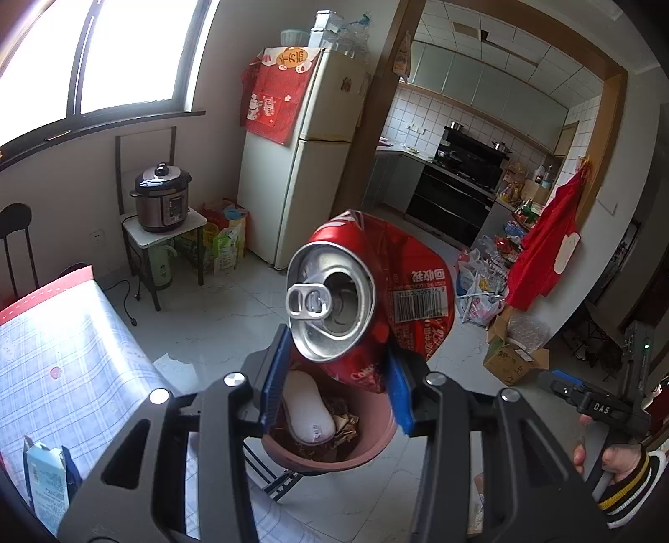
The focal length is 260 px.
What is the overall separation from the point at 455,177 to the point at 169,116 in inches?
107.62

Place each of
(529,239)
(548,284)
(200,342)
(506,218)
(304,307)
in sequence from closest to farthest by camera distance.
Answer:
(304,307), (200,342), (548,284), (529,239), (506,218)

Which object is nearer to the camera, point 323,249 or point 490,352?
point 323,249

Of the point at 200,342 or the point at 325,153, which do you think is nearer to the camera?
the point at 200,342

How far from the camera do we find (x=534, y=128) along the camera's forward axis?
1.95 meters

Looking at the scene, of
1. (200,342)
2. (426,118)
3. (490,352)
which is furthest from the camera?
(426,118)

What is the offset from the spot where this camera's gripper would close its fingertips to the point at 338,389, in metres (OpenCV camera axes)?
(0.007, 0.227, 0.380)

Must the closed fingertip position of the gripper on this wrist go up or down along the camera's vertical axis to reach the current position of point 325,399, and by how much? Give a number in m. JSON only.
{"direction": "down", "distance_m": 0.235}

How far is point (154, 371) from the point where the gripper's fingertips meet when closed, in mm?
324

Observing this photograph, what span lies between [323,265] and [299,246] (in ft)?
5.29

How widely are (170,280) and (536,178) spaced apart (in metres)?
3.46

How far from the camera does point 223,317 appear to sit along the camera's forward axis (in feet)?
4.11

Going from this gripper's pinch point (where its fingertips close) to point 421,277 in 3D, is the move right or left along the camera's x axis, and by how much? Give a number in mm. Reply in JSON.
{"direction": "right", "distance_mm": 42}

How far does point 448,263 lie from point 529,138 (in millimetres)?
1879

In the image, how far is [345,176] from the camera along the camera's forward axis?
1.70m

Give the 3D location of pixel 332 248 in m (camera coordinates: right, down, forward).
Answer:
(-0.001, -0.008, 0.100)

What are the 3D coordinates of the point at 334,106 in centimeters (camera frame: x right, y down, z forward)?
(-0.4, -85.4, 116.9)

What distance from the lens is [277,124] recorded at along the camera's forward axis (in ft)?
3.90

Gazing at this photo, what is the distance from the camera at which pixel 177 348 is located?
1.02m

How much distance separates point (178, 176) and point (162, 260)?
50.5 cm

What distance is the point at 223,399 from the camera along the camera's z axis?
6.4cm

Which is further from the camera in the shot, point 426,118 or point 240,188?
point 426,118

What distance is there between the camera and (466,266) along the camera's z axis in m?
2.08

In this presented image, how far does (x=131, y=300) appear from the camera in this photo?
3.604ft

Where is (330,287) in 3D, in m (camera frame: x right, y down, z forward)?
(-0.002, 0.008, 0.103)

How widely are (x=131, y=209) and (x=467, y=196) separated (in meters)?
3.06

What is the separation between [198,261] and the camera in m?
1.29
